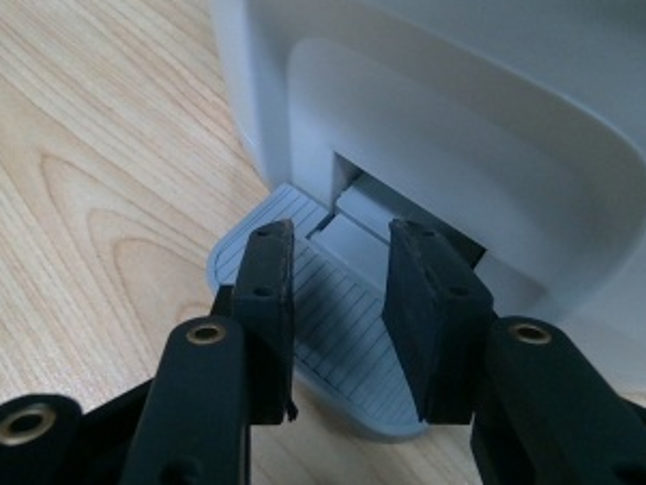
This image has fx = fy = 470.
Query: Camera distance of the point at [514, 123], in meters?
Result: roughly 0.065 meters
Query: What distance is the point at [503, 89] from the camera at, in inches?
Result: roughly 2.4 inches
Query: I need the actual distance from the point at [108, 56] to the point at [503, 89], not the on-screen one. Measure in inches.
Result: roughly 6.5 inches
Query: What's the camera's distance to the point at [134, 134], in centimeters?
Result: roughly 15.5 centimeters
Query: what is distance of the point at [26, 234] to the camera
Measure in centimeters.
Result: roughly 13.2 centimeters
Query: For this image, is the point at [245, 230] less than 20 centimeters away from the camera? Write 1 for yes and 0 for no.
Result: 1
